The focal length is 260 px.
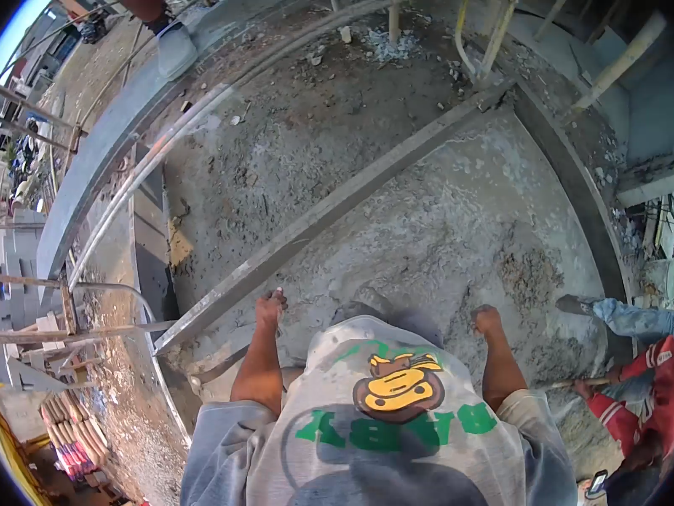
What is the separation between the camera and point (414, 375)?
28.0 centimetres

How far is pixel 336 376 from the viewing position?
0.960ft

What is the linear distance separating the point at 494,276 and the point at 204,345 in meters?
1.487

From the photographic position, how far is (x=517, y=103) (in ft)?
2.913

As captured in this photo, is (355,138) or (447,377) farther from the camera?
(355,138)

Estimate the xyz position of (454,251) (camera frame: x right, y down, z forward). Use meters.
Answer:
(0.519, -0.005, 1.073)

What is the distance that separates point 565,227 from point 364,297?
1.089 meters

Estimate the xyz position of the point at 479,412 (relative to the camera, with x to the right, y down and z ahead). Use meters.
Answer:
(0.144, 0.162, 0.198)

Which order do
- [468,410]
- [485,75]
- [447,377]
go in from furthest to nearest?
[485,75] > [447,377] > [468,410]

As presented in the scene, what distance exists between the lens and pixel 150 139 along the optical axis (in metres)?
1.414

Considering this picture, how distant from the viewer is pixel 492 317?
49.8cm

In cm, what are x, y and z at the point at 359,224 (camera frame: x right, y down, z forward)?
(10.2, -12.8, 114.8)

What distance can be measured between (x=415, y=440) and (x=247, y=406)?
0.234 metres

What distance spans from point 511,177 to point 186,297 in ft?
6.081

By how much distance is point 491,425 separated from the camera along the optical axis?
0.574 feet

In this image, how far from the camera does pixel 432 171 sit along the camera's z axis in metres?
1.060

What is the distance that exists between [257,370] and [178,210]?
4.527 feet

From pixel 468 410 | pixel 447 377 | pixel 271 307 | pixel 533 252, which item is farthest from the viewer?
pixel 533 252

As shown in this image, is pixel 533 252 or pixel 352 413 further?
pixel 533 252

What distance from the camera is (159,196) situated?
4.474 ft

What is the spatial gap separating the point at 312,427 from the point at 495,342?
43.3 centimetres

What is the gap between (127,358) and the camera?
1.372 meters

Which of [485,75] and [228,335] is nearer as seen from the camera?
[485,75]
